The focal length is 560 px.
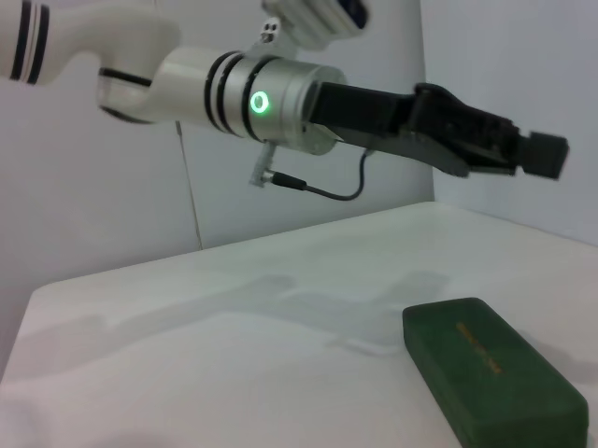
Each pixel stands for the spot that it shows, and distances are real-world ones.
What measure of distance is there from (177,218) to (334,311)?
1.020 ft

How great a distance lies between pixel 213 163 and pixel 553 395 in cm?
54.1

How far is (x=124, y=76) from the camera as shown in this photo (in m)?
0.41

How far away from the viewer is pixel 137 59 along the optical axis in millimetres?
403

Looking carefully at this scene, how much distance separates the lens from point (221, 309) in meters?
0.58

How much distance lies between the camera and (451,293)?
564 mm

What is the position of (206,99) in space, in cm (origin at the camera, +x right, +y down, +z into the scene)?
(-6.7, -8.6, 38.7)

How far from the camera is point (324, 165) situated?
0.83 metres

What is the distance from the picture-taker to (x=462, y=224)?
773mm

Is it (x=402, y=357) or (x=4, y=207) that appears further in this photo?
(x=4, y=207)

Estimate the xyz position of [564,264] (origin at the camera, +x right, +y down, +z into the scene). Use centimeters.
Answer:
(27.5, 4.1, 60.5)

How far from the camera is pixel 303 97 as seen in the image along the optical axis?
0.35m

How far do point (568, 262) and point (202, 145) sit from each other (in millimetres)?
464

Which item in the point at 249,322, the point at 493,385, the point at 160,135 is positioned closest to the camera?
the point at 493,385

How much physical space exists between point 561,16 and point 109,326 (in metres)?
0.56

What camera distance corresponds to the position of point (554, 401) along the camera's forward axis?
1.065 feet

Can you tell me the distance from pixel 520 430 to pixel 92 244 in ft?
1.90

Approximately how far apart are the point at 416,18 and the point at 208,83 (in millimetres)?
524

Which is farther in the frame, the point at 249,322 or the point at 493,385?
the point at 249,322

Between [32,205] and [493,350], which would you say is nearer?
[493,350]

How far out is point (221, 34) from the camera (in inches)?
28.37

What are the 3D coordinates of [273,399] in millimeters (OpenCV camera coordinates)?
(-23, 127, 415)

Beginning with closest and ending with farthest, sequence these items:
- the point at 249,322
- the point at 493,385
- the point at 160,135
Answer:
1. the point at 493,385
2. the point at 249,322
3. the point at 160,135
